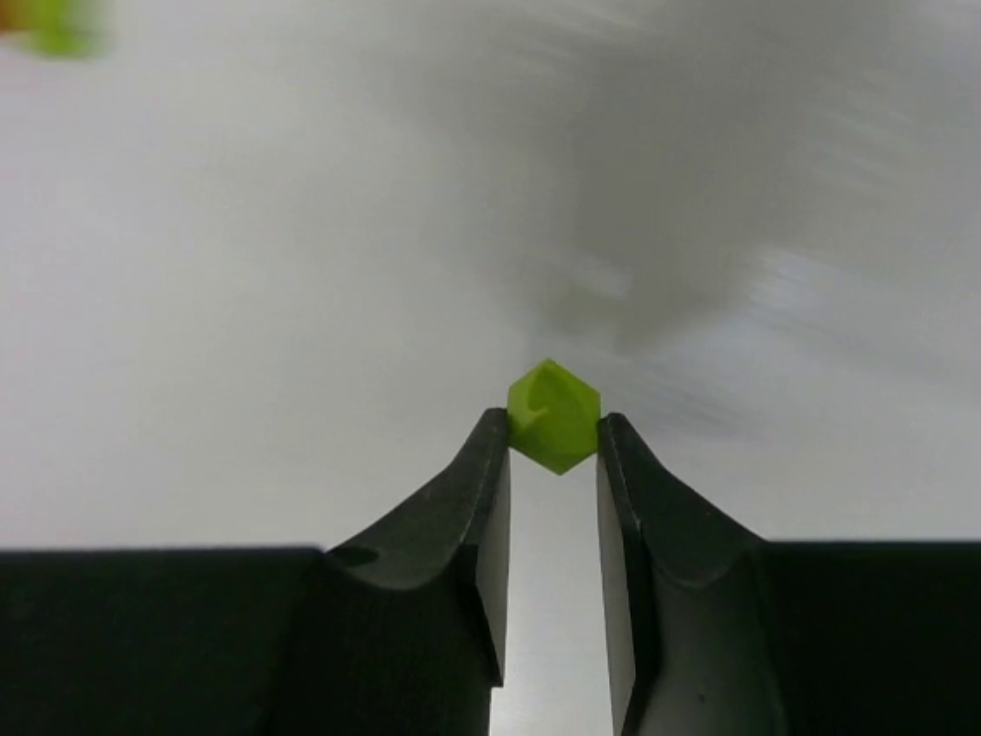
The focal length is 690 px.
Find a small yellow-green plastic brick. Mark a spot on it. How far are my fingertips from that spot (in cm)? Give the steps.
Where the fingertips would meet: pixel (555, 427), depth ~ 14.9 cm
Small yellow-green plastic brick: pixel (553, 407), depth ~ 14.0 cm
Ahead = object depth - fingertip depth = 14.0 - 14.9 = -0.9 cm
Right of the fingertips ~ 0.0 cm
Down from the fingertips ~ -0.5 cm
Distance = sqrt(ahead**2 + right**2 + down**2) = sqrt((-0.9)**2 + 0.0**2 + (-0.5)**2) = 1.0 cm
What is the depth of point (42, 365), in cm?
20.5
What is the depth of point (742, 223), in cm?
13.6
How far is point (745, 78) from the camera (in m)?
0.120
